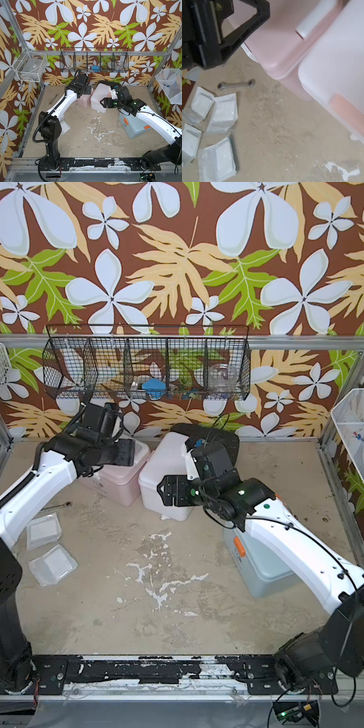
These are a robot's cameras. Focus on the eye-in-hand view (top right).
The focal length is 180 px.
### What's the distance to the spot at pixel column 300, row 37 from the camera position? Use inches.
10 inches

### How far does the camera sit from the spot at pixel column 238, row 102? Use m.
0.51 meters

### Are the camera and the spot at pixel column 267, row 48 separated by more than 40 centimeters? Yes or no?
no

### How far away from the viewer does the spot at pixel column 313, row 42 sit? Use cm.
25 centimeters

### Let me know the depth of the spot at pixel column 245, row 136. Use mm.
457 millimeters

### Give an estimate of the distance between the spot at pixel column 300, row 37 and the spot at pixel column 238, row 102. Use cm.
30 centimeters

